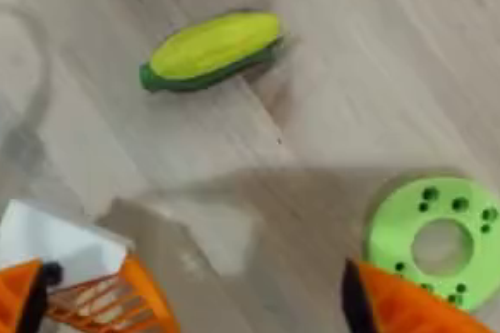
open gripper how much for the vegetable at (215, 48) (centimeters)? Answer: 3.8
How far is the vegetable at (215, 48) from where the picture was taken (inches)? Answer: 15.3
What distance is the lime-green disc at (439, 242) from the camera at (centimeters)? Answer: 41.3
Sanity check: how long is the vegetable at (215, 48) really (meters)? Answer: 0.095
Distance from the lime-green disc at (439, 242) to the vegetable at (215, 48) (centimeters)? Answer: 19.2
